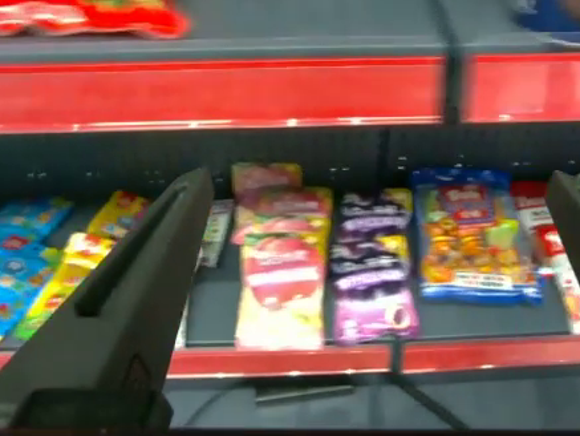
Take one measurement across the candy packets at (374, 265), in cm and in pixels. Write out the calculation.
Real size ~ 11.6 cm
Edge pixels: (330, 268), (411, 264)
Size in pixels = sqrt((411 - 330)**2 + (268 - 264)**2) = 81 px
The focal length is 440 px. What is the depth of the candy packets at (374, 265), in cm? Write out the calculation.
Depth = focal length * real size / size in pixels = 440 * 11.6 / 81 = 63.0 cm
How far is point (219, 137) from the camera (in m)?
0.68
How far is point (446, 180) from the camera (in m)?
0.71
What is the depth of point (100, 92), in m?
0.26
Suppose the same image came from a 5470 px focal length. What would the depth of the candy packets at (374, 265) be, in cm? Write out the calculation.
Depth = focal length * real size / size in pixels = 5470 * 11.6 / 81 = 783.4 cm
